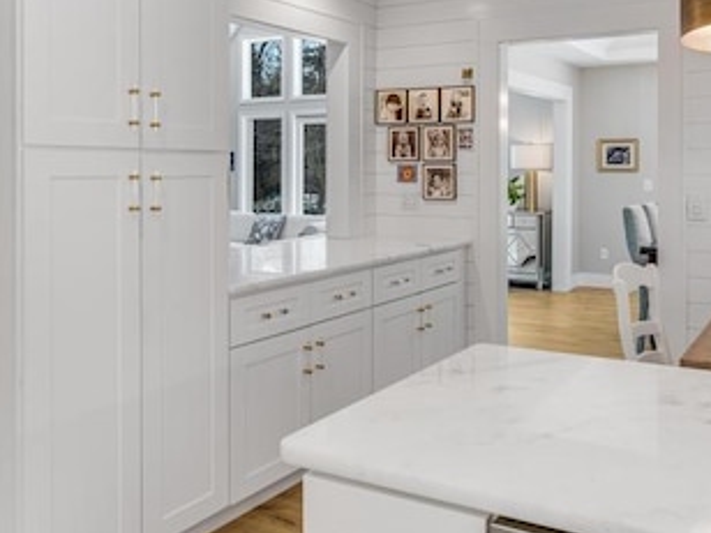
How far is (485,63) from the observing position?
13.7ft

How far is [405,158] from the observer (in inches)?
177

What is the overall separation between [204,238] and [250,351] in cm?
51

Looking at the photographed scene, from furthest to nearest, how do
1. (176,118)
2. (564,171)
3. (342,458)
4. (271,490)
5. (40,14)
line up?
(564,171)
(271,490)
(176,118)
(40,14)
(342,458)

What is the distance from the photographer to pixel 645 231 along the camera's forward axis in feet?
20.8

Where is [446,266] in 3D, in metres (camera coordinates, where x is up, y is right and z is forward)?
(0.01, 0.50, 4.17)

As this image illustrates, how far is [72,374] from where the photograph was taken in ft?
7.51

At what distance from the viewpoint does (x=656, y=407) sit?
1350 mm

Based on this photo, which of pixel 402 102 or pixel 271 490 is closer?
pixel 271 490

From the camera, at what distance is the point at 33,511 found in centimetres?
223

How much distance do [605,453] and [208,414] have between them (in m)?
1.85

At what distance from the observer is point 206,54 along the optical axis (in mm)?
2630

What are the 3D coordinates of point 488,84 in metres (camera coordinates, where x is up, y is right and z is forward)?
(1.03, 0.75, 4.19)

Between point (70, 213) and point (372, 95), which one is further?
point (372, 95)

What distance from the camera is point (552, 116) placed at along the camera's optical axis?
795 cm

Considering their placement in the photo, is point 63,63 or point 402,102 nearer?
point 63,63

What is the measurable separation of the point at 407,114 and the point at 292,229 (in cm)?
225

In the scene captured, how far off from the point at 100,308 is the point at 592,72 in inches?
272

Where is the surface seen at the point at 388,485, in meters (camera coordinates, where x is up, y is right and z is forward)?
(-0.31, 0.05, 1.13)

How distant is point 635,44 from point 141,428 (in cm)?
617

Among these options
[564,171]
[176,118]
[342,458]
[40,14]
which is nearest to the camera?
[342,458]

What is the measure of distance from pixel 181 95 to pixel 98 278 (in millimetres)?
655

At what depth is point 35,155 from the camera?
212 centimetres
